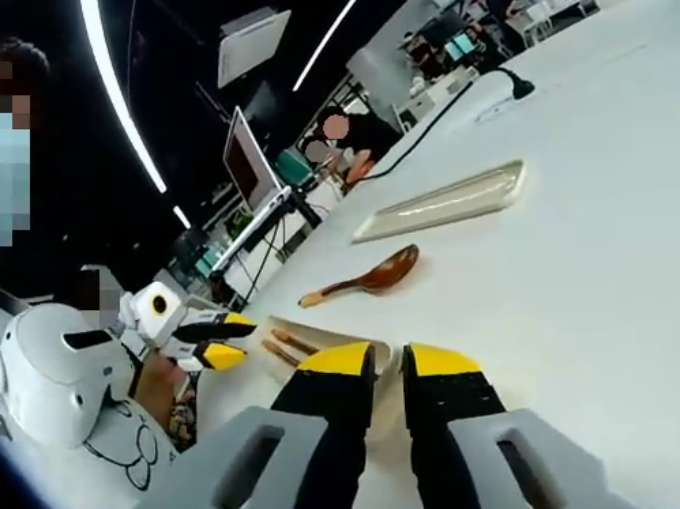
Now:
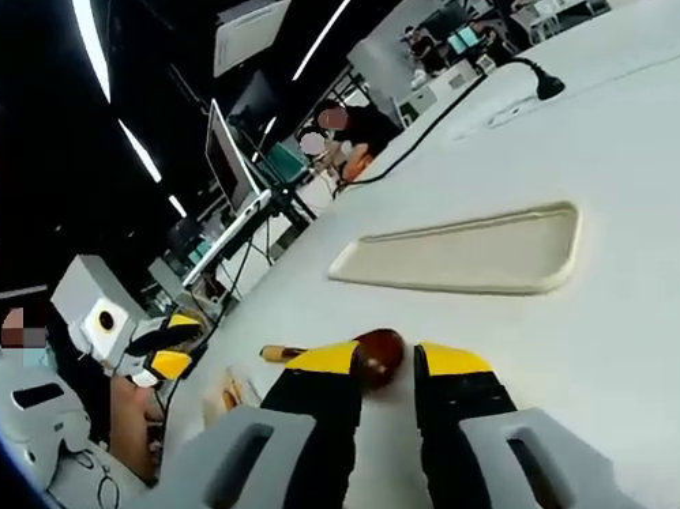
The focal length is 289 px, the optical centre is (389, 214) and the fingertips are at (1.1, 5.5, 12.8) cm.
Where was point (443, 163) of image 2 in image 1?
[439, 157]
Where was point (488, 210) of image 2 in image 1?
[469, 174]
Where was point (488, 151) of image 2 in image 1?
[476, 144]
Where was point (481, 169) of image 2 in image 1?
[467, 153]
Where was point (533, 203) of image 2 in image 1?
[499, 164]
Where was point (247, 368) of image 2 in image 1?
[286, 317]
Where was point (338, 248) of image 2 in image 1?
[358, 222]
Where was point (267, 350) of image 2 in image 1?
[306, 299]
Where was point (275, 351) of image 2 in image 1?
[314, 297]
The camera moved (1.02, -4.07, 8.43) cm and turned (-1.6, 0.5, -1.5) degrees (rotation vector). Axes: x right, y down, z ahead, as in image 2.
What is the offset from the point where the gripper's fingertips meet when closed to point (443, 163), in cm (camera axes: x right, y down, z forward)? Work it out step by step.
Same point in image 1: (439, 157)
Lens distortion: too large to triangulate
Depth by eye ≈ 34.8 cm
Right of the camera ≈ 6.6 cm
Down from the camera ≈ -6.3 cm
Offset = (right, down, depth) - fingertips = (6.6, -6.3, 34.8) - (1.1, 5.5, 12.8) = (5.5, -11.8, 22.0) cm
Is that point where the fingertips would close? no
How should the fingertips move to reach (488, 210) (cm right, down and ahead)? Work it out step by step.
Same point in image 1: (469, 174)
Lens distortion: small
With the camera's turn undone = (469, 174) rotated by (1.6, -0.5, 1.5) degrees = (468, 168)
Disparity in y = 168 - 210 = -42 px
Pixels from centre = 168 - 214 = -46 px
Depth = (focal length * move down - pixels from centre * move ahead) / disparity = (289 * (-4.07) - (-46) * 8.43) / (-42) = (-1176.23 - (-387.78)) / (-42) = -788.45 / (-42) = 18.8 cm
Right of the camera ≈ 6.7 cm
Down from the camera ≈ -0.3 cm
Offset = (right, down, depth) - fingertips = (6.7, -0.3, 18.8) - (1.1, 5.5, 12.8) = (5.6, -5.8, 6.0) cm
Is that point where the fingertips would close? no
